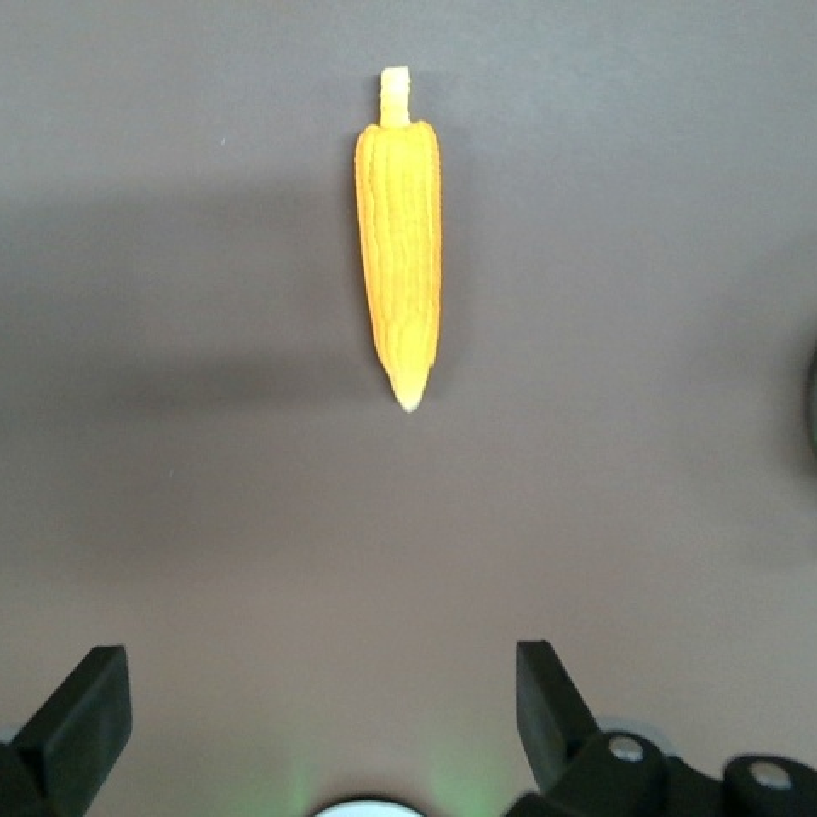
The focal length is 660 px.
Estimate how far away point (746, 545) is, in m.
0.507
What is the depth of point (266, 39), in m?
0.380
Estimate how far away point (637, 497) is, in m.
0.492
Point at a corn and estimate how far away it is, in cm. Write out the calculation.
Location: (395, 148)
Opposite edges: (397, 68), (397, 399)
Size in pixels = 399 - 68 = 331 px
Physical size ≈ 19.8 cm
Depth = focal length · physical size / size in pixels = 660 · 19.8 / 331 = 39.5 cm
